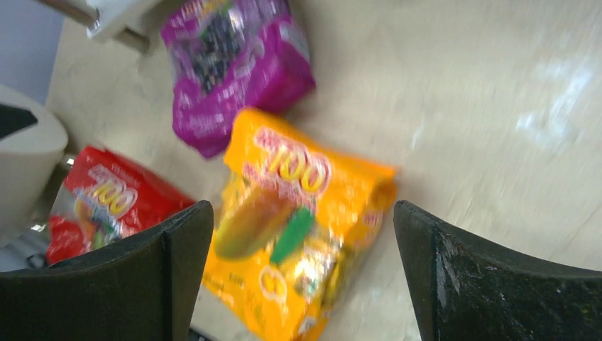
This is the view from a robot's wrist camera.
Is the red bag @ x=116, y=199 down or up from the purple bag @ x=235, y=40, going by the image? down
To bring the purple bag @ x=235, y=40 over to the orange bag @ x=308, y=197, does the robot need to move it down or up in the image? down
Determine if the red bag @ x=116, y=199 sits right or left of the orange bag @ x=308, y=197 in the picture. left
Determine whether the gripper lies to the right or left of the purple bag @ x=235, y=40 in image coordinates. right
